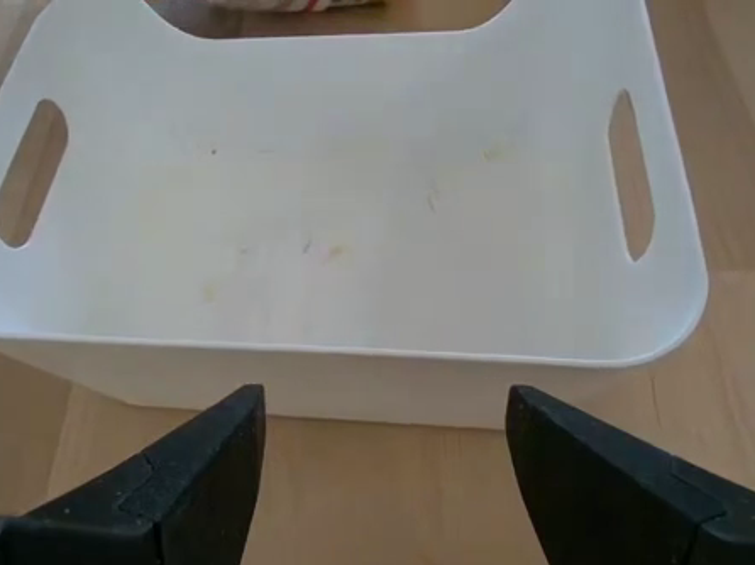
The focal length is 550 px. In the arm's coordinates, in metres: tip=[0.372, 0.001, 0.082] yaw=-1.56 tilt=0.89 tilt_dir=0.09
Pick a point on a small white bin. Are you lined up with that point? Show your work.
Small white bin: at (330, 225)
Where the gripper would land if lowered straight down: (390, 498)
Offset right in the image ≈ -0.019 m
Offset up in the image ≈ 0.108 m
Image right, in the arm's axes = (cos(yaw), sin(yaw)) = (cos(-1.56), sin(-1.56)) = (0.011, -1.000)
Image up, in the arm's axes = (-sin(yaw), cos(yaw)) = (1.000, 0.011)
Move = offset right · image right + offset up · image up = -0.019 · (0.011, -1.000) + 0.108 · (1.000, 0.011) = (0.108, 0.020) m
New position = tip + move = (0.372, 0.001) + (0.108, 0.020) = (0.480, 0.021) m
Length of the move = √(0.108² + 0.020²) = 0.110 m
Lined up (within 0.02 m)? 0.110 ≥ 0.02, so no
